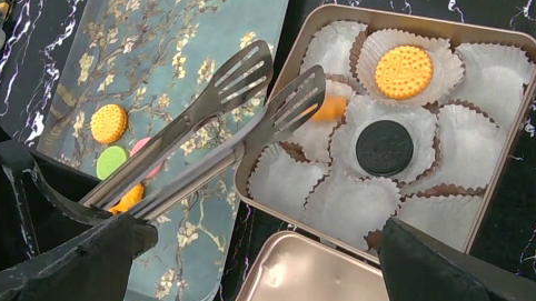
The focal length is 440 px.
Does the orange cookie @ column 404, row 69 fall outside a 20 cm radius around the gripper's fingertips? Yes
From the black disc, is the gripper toward the left or right edge of the image? left
To land on the orange cookie, should the black disc move up or down on screen? up
Does the gripper undershoot the black disc with its fingertips when it advances 7.9 cm in its pointing direction? Yes
